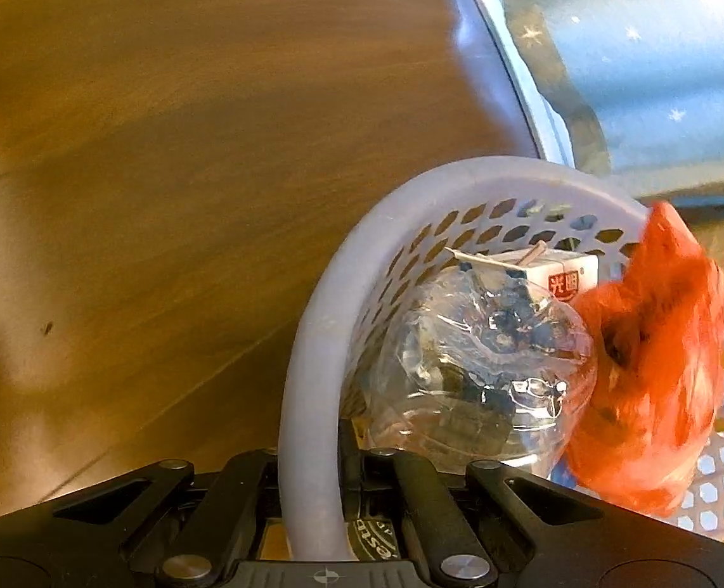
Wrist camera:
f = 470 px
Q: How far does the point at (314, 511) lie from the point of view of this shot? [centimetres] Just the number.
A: 8.0
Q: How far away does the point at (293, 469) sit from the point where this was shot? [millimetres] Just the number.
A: 83
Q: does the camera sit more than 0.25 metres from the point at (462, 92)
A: Yes
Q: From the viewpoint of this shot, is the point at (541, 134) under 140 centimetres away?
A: Yes
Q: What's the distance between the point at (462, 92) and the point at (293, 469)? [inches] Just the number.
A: 19.5
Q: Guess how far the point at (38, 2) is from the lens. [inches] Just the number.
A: 6.8
